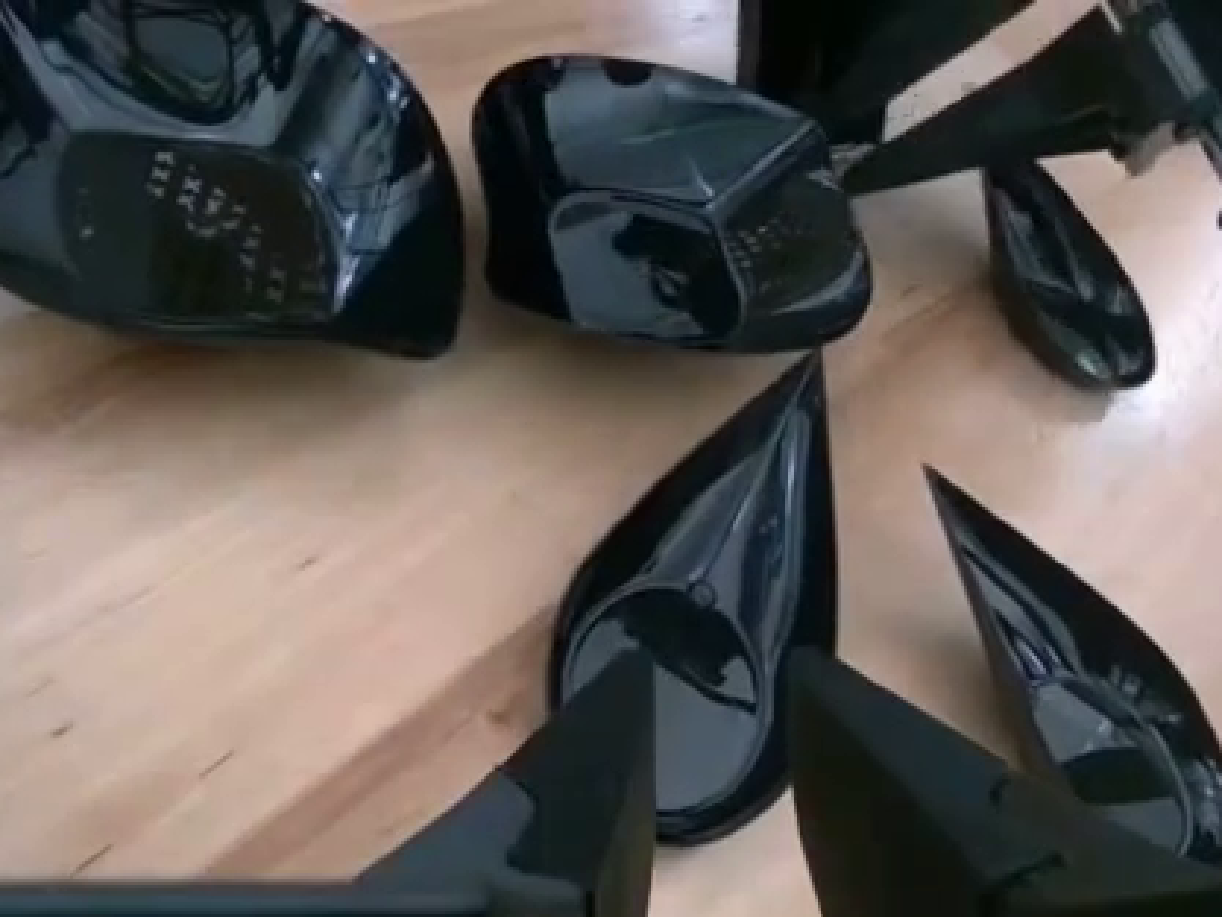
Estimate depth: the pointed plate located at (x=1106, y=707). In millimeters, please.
Roughly 188 millimeters from the viewpoint.
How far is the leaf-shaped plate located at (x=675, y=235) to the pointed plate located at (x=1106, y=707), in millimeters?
Looks like 130 millimeters.
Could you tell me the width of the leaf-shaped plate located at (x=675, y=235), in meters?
The leaf-shaped plate located at (x=675, y=235): about 0.086 meters.
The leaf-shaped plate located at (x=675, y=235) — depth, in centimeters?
Its depth is about 20.0 centimeters.
